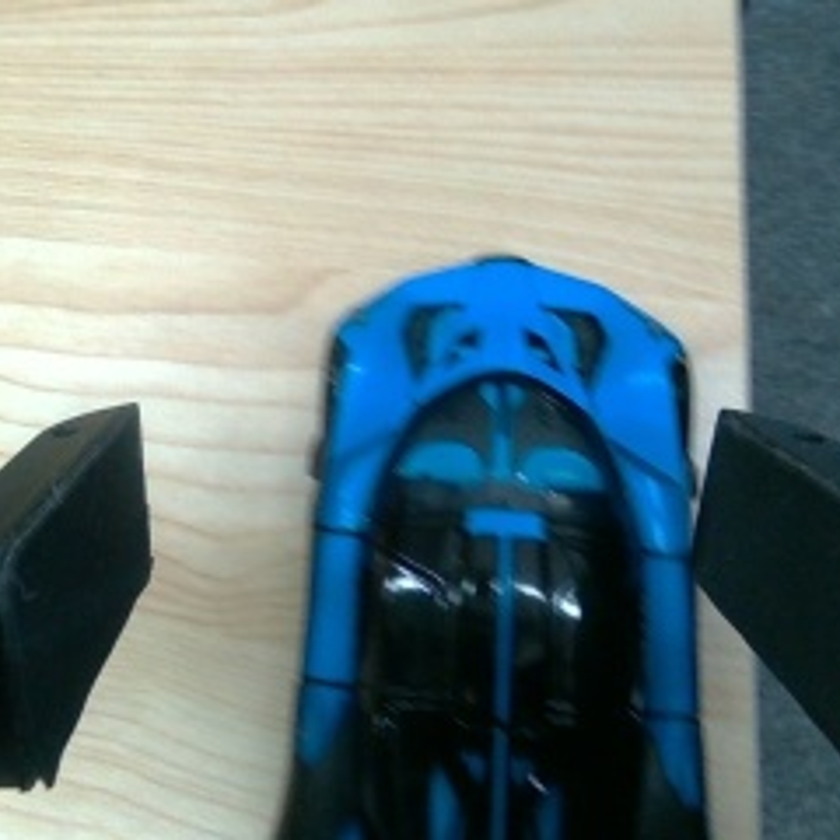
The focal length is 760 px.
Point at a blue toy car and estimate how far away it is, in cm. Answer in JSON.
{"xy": [498, 708], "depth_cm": 11.0}
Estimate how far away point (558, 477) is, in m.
0.123
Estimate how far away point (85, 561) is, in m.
0.082
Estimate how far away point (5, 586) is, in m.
0.066
